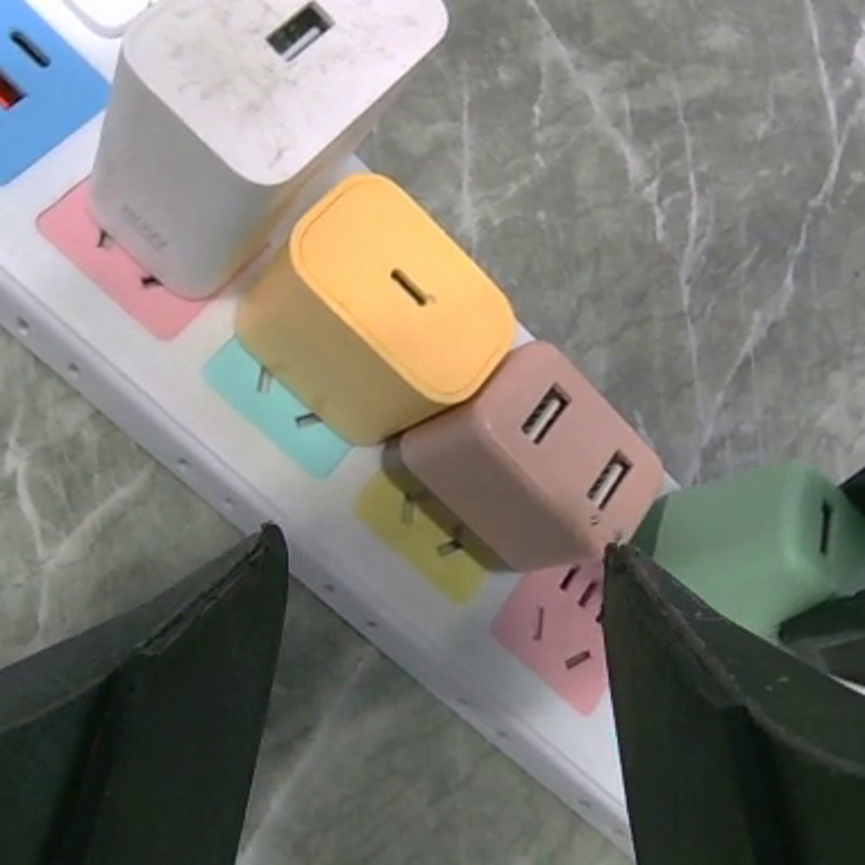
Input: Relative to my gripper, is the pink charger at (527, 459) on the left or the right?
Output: right
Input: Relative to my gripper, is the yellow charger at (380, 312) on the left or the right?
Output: left
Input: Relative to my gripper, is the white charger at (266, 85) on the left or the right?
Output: left
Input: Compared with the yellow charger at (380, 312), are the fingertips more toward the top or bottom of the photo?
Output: bottom
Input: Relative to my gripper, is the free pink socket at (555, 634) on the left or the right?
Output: right
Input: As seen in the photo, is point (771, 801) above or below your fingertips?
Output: below
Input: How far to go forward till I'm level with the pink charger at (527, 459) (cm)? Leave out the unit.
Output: 2.0
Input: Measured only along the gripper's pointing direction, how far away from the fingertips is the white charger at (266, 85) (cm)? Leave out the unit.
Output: 4.9
